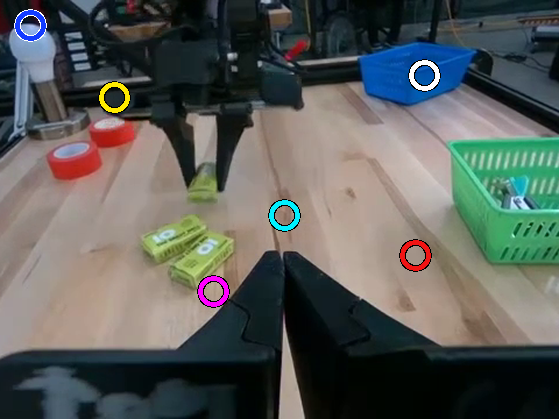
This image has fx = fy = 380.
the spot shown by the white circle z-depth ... 54.4 cm.
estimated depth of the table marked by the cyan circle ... 35.8 cm.
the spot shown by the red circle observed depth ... 30.6 cm.
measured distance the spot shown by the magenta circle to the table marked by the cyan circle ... 10.9 cm.
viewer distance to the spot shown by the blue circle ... 49.5 cm.
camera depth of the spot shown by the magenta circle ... 28.1 cm.
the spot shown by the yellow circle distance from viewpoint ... 34.5 cm.
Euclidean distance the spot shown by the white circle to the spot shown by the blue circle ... 55.2 cm.
